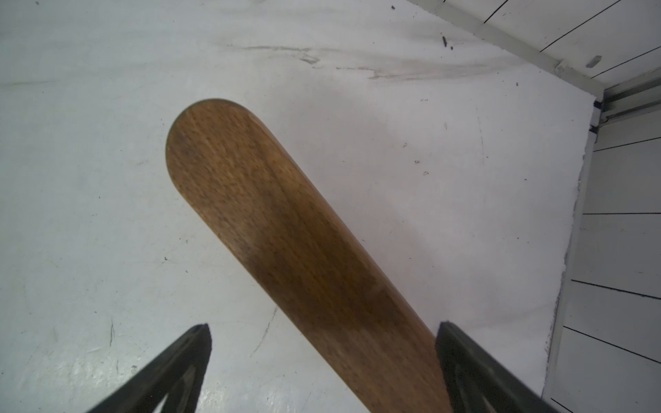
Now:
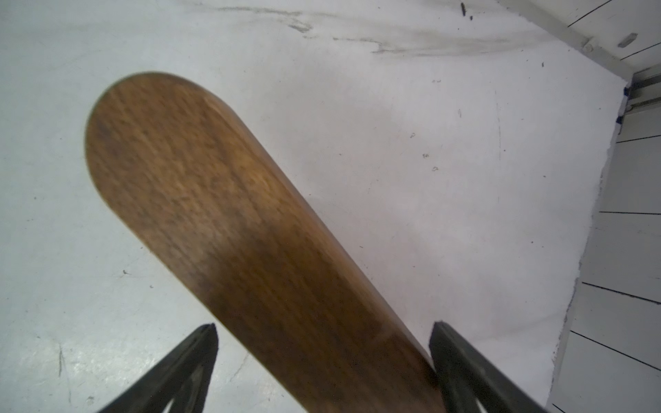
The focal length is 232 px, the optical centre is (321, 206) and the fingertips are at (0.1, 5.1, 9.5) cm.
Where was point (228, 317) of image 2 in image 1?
[260, 273]
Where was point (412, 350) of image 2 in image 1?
[401, 302]
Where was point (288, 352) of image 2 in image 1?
[304, 300]
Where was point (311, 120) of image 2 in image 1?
[319, 133]
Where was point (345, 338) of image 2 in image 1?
[348, 290]
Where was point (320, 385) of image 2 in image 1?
[329, 329]
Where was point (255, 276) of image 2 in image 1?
[281, 241]
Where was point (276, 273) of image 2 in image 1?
[297, 238]
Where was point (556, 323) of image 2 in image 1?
[546, 314]
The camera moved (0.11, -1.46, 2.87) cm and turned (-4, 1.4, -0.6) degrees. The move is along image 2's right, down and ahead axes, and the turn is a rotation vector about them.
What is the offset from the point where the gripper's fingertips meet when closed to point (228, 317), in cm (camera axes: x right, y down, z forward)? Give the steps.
Same point in image 1: (260, 273)
Lens distortion: small
Corrected for the turn = (260, 273) rotated by (4, -1.4, 0.6) degrees = (254, 255)
Shift in y = 255 − 317 = -62 px
Pixels from centre = 255 − 206 = 49 px
Depth = (focal length × move down − pixels from centre × move ahead) / shift = (232 × (-1.46) − 49 × 2.87) / (-62) = (-338.72 − 140.63) / (-62) = -479.35 / (-62) = 7.7 cm
Right of the camera ≈ -3.1 cm
Down from the camera ≈ 3.5 cm
Offset = (right, down, depth) − fingertips = (-3.1, 3.5, 7.7) − (0.1, 5.1, 9.5) = (-3.2, -1.6, -1.8) cm
Between the fingers? no
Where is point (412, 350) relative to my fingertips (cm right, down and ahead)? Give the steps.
Same point in image 1: (401, 302)
Lens distortion: small
Corrected for the turn = (401, 302) rotated by (4, -1.4, 0.6) degrees = (392, 284)
Shift in y = 284 − 350 = -66 px
Pixels from centre = 284 − 206 = 78 px
Depth = (focal length × move down − pixels from centre × move ahead) / shift = (232 × (-1.46) − 78 × 2.87) / (-66) = (-338.72 − 223.86) / (-66) = -562.58 / (-66) = 8.5 cm
Right of the camera ≈ 3.4 cm
Down from the camera ≈ 5.0 cm
Offset = (right, down, depth) − fingertips = (3.4, 5.0, 8.5) − (0.1, 5.1, 9.5) = (3.3, -0.1, -1.0) cm
Between the fingers? maybe
